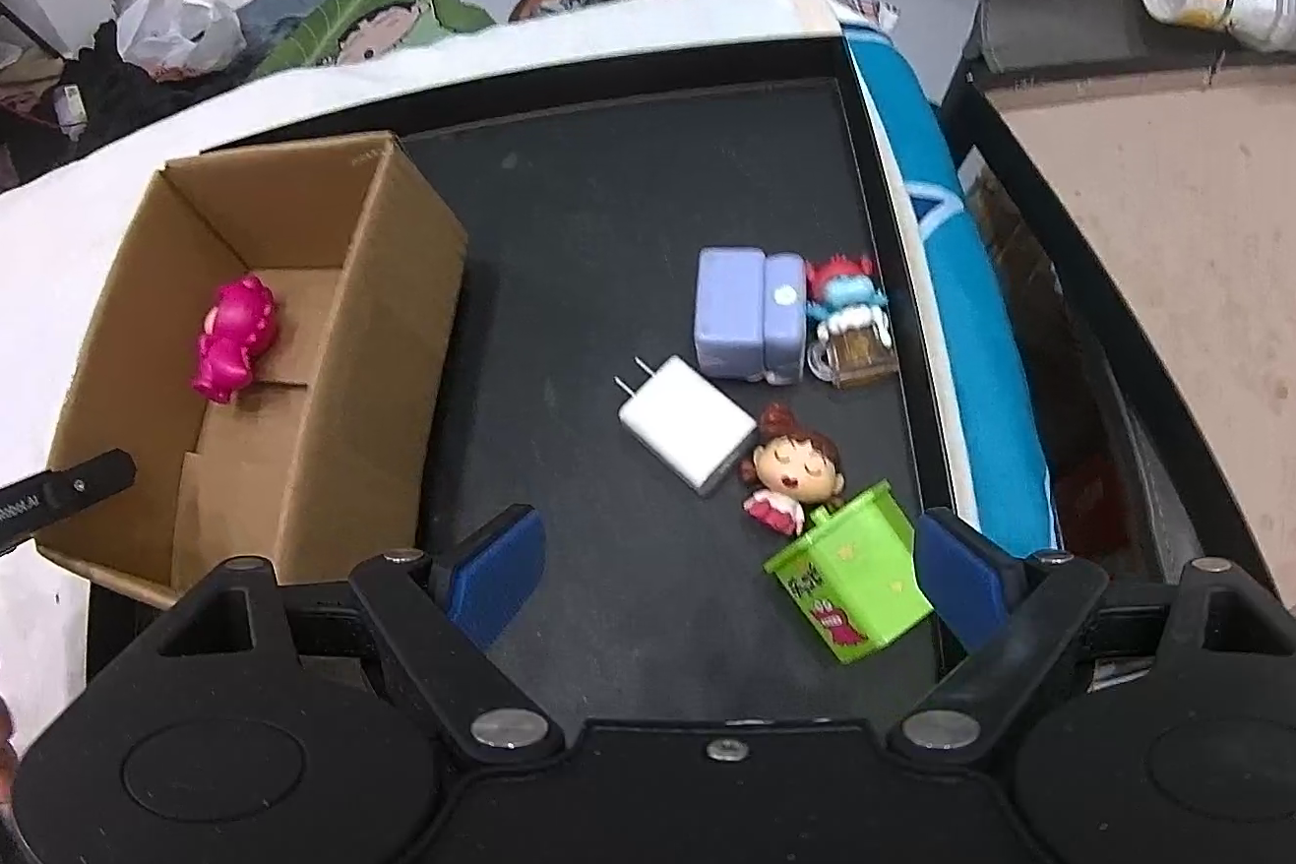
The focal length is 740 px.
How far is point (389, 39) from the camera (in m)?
1.13
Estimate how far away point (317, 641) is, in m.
0.08
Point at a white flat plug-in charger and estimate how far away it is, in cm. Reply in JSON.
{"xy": [688, 423], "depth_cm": 30.2}
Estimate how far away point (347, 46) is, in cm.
113.4
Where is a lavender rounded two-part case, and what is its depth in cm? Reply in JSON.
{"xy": [747, 328], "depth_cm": 29.4}
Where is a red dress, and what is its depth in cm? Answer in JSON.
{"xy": [774, 513], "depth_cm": 28.5}
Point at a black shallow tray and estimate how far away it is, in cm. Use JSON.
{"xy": [629, 205], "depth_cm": 37.3}
